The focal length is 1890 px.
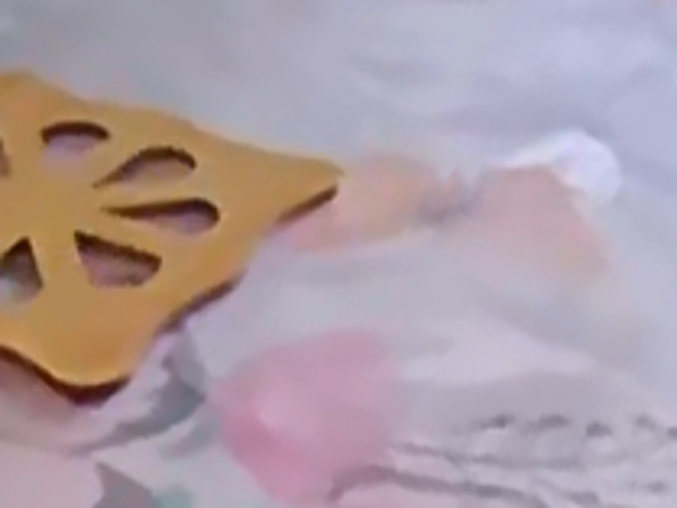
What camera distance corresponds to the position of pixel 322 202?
1.999 feet

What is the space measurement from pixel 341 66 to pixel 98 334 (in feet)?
0.614

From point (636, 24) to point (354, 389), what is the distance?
0.847 feet

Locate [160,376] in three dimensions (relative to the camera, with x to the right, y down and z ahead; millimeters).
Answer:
(-49, 34, 532)

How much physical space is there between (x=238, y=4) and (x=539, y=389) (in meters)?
0.238

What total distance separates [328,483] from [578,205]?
6.22 inches

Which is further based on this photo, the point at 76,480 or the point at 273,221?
the point at 273,221

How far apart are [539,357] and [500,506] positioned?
2.61 inches

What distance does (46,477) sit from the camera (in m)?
0.498

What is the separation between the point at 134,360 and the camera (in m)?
0.541

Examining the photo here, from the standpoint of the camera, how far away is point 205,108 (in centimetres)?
70.7

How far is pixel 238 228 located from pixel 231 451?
0.359ft

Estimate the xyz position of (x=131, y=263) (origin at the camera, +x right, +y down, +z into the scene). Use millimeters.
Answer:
(-62, 3, 580)

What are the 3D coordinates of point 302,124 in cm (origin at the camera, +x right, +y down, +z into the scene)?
(-1.3, -4.8, 69.6)

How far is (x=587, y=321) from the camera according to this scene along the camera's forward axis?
559 mm

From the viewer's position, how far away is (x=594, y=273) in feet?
1.918

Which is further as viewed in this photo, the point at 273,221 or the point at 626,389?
the point at 273,221

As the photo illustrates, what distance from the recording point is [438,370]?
0.541 metres

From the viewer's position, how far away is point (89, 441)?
512mm

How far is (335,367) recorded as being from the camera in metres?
0.538
